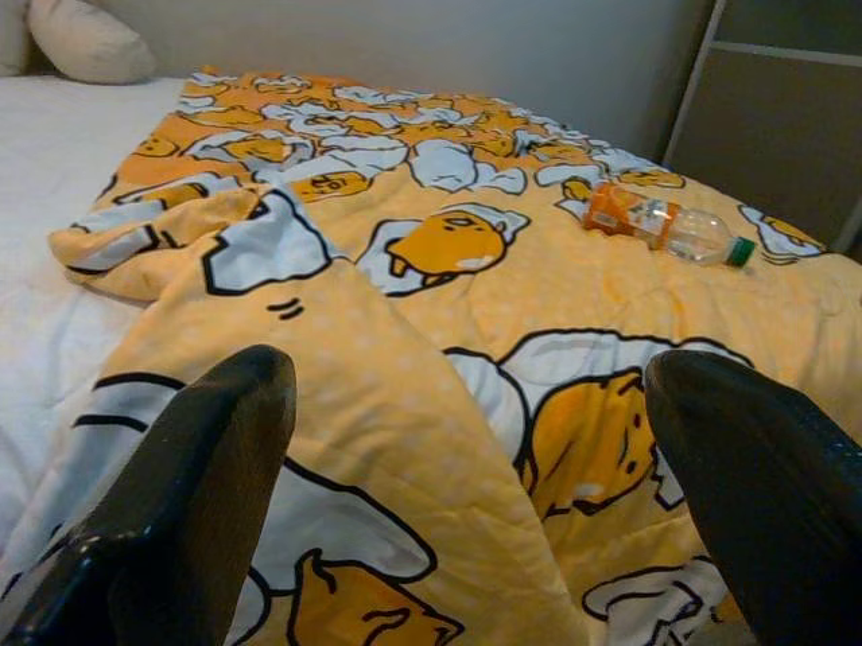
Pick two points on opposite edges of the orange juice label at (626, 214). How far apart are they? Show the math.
Actual size ≈ 9.0 cm
Endpoints: (590, 203), (668, 227)
Size in pixels = √((668 − 590)² + (227 − 203)²) = 82 px
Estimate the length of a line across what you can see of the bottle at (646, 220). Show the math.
Actual size ≈ 17.7 cm
Endpoints: (589, 202), (750, 253)
Size in pixels = √((750 − 589)² + (253 − 202)²) = 169 px
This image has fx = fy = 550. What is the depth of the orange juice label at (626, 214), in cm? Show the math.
Distance = focal length × actual size / size in pixels = 550 × 9.0 / 82 = 60.4 cm
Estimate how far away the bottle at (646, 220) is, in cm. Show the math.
Distance = focal length × actual size / size in pixels = 550 × 17.7 / 169 = 57.6 cm
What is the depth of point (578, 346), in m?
0.460
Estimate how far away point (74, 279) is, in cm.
43.5
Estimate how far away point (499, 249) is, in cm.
56.7
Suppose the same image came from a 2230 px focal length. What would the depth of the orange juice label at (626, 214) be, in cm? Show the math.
Distance = focal length × actual size / size in pixels = 2230 × 9.0 / 82 = 244.8 cm
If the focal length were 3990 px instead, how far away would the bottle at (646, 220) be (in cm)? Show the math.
Distance = focal length × actual size / size in pixels = 3990 × 17.7 / 169 = 417.9 cm
